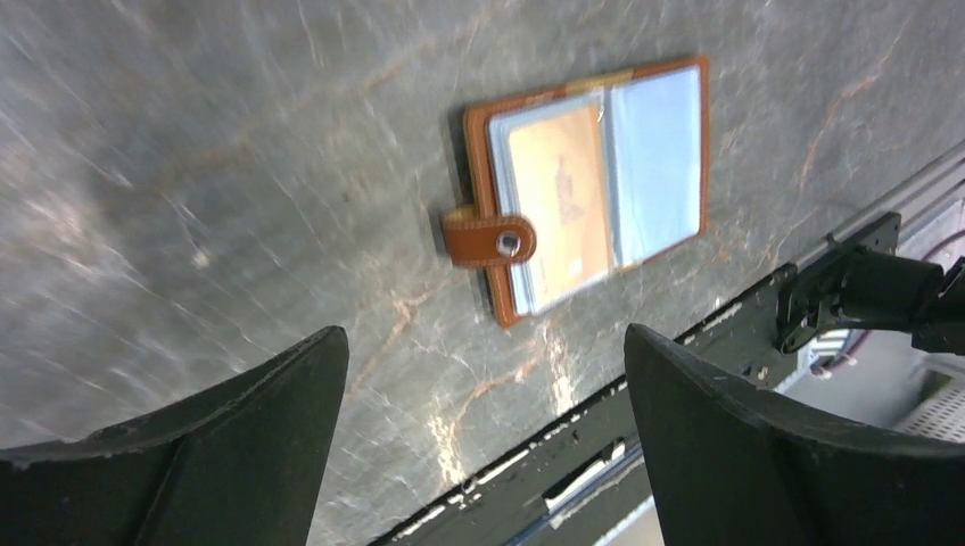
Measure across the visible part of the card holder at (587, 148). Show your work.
Physical size ~ 10.2 cm
Edges: (560, 85), (607, 277)
Size in pixels = sqrt((607 - 560)**2 + (277 - 85)**2) = 198 px
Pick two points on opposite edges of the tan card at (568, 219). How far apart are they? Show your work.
Physical size ~ 8.6 cm
Edges: (552, 118), (579, 287)
Size in pixels = sqrt((579 - 552)**2 + (287 - 118)**2) = 171 px
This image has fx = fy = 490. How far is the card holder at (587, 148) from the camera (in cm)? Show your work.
Depth = focal length * physical size / size in pixels = 490 * 10.2 / 198 = 25.2 cm
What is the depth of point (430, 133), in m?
0.201
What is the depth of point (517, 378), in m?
0.265
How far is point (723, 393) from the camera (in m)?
0.091
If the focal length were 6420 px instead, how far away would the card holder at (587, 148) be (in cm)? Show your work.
Depth = focal length * physical size / size in pixels = 6420 * 10.2 / 198 = 330.7 cm
